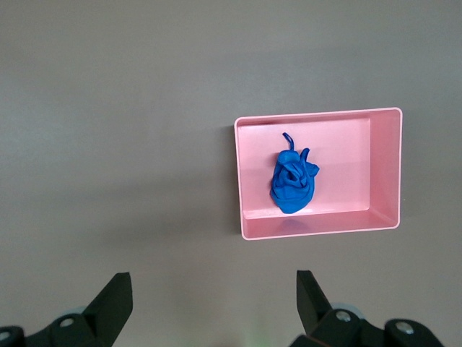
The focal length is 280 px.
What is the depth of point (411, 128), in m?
0.628
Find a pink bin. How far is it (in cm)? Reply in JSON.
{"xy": [386, 169], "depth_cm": 58.7}
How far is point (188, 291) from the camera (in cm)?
68.1
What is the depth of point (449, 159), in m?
0.641
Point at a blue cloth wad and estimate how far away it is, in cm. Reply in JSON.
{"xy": [291, 184], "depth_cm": 60.2}
